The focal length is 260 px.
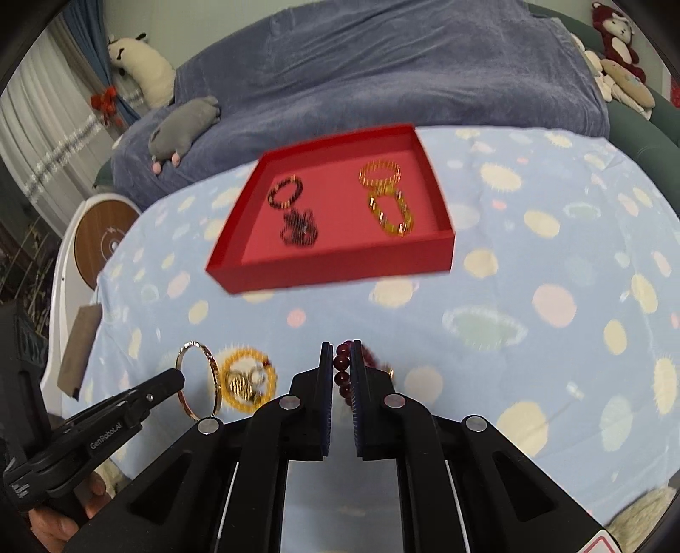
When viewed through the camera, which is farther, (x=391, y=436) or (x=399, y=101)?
(x=399, y=101)

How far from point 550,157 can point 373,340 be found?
402mm

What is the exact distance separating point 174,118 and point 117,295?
0.973m

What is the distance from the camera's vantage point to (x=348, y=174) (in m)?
0.356

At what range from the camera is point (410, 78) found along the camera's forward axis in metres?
0.726

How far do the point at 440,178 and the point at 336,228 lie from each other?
0.155 metres

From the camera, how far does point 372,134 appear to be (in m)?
0.340

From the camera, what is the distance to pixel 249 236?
12.92 inches

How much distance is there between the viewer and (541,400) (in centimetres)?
14.2

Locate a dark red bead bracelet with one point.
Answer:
(342,377)

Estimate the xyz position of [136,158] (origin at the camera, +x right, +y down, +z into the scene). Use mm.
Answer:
(-958, -598, 846)

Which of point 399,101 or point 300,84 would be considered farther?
point 300,84

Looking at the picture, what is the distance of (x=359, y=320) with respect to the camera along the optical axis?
224 mm

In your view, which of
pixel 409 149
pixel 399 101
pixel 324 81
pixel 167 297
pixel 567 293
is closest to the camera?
pixel 567 293

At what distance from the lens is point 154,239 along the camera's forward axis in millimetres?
441

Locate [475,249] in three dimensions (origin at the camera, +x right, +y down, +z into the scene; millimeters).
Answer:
(130, -36, 232)

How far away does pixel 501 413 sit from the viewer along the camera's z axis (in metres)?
0.149

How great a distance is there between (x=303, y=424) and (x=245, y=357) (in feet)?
0.592
